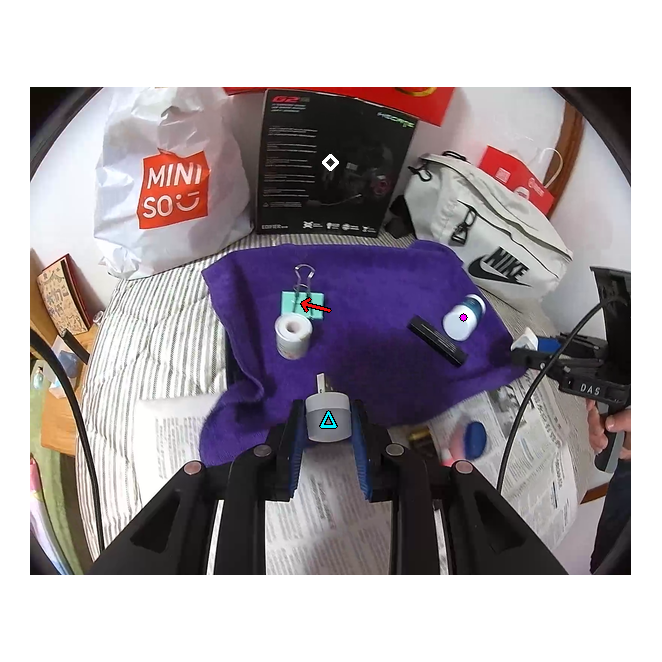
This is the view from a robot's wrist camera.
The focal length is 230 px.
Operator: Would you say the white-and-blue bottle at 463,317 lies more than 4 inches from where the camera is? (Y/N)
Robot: Y
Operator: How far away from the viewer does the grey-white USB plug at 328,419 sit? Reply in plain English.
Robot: From where the picture was taken, the grey-white USB plug at 328,419 is about 4.2 inches away.
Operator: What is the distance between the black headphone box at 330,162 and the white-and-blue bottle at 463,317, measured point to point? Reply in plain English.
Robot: From the black headphone box at 330,162 to the white-and-blue bottle at 463,317 it is 10.5 inches.
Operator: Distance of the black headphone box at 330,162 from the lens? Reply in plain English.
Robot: In this image, the depth of the black headphone box at 330,162 is roughly 9.4 inches.
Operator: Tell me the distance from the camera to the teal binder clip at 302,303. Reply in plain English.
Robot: Seen from the camera, the teal binder clip at 302,303 lies at a depth of 8.9 inches.
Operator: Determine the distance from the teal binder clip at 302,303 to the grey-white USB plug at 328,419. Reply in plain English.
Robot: Straight-line distance, the teal binder clip at 302,303 to the grey-white USB plug at 328,419: 5.7 inches.
